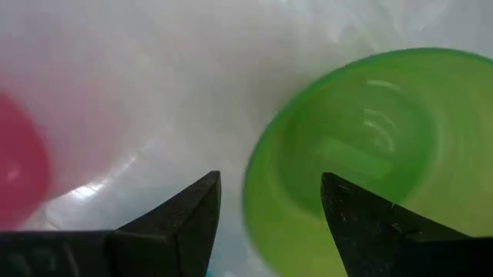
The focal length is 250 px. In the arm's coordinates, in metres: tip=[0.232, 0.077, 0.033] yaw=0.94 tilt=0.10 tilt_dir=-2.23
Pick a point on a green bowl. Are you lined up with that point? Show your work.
Green bowl: at (361, 146)
Spot straight below the gripper: (273, 144)
Error right in the image ~ 0.054 m
Error up in the image ~ 0.000 m
Image right, in the arm's axes = (cos(yaw), sin(yaw)) = (cos(0.94), sin(0.94)) = (0.590, 0.808)
Image up, in the arm's axes = (-sin(yaw), cos(yaw)) = (-0.808, 0.590)
Move = error right * image right + error up * image up = 0.054 * (0.590, 0.808) + 0.000 * (-0.808, 0.590) = (0.032, 0.044) m
New position = tip + move = (0.232, 0.077) + (0.032, 0.044) = (0.264, 0.121) m
Length of the move = sqrt(0.032**2 + 0.044**2) = 0.054 m
Lined up (within 0.02 m)? 0.054 >= 0.02, so no
